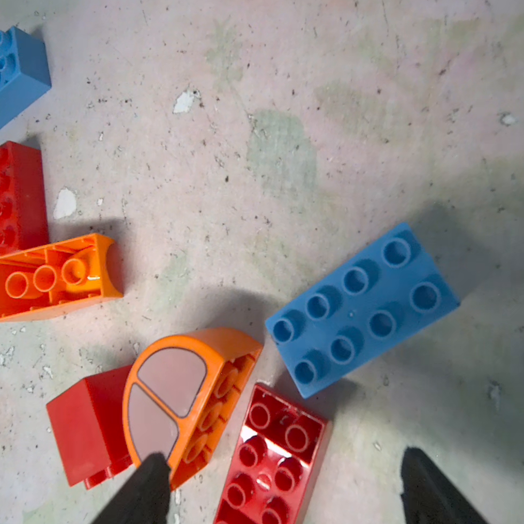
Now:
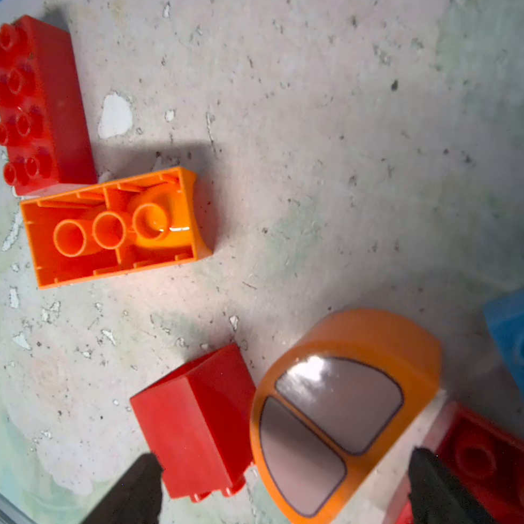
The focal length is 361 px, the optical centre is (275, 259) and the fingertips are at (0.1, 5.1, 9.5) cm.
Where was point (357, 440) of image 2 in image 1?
[183, 407]
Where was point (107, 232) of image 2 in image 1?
[44, 280]
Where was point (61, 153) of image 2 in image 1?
[23, 229]
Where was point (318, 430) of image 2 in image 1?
[161, 403]
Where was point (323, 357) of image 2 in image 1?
[163, 348]
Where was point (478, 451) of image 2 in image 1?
[261, 408]
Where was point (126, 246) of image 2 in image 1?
[57, 290]
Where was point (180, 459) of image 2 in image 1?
[77, 451]
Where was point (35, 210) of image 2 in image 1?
out of view
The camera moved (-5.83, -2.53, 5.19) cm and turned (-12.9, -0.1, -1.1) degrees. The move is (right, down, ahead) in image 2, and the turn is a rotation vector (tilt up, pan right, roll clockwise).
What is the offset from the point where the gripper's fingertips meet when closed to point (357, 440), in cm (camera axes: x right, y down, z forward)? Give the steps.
Match in image 1: (183, 407)
Lens distortion: small
Without the rotation = (183, 407) rotated by (12.9, 0.1, 1.1) degrees = (187, 317)
Parallax in x = 187 - 357 = -170 px
Pixels from centre = 187 - 275 = -88 px
Depth = (focal length * move right - pixels from centre * move ahead) / parallax = (361 * (-5.83) - (-88) * 5.19) / (-170) = (-2104.63 - (-456.72)) / (-170) = -1647.91 / (-170) = 9.7 cm
Right of the camera: about 2.2 cm
Down from the camera: about 4.5 cm
From the fingertips = (right, down, depth) - fingertips = (2.2, 4.5, 9.7) - (0.1, 5.1, 9.5) = (2.1, -0.6, 0.2) cm
If I closed now, would that point be between the fingertips? maybe
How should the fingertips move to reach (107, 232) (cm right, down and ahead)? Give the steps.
Match in image 1: (44, 280)
Lens distortion: small
Without the rotation = (44, 280) rotated by (12.9, 0.1, 1.1) degrees = (42, 194)
Parallax in x = 42 - 107 = -65 px
Pixels from centre = 42 - 275 = -233 px
Depth = (focal length * move right - pixels from centre * move ahead) / parallax = (361 * (-5.83) - (-233) * 5.19) / (-65) = (-2104.63 - (-1209.27)) / (-65) = -895.36 / (-65) = 13.8 cm
Right of the camera = (x - centre x) * depth / focal length = (107 - 275) * 13.8 / 361 = -6.4 cm
Down from the camera = (y - centre y) * depth / focal length = (232 - 259) * 13.8 / 361 = -1.0 cm
From the fingertips = (right, down, depth) - fingertips = (-6.4, -1.0, 13.8) - (0.1, 5.1, 9.5) = (-6.5, -6.1, 4.3) cm
If I closed now, would that point be between the fingertips? no
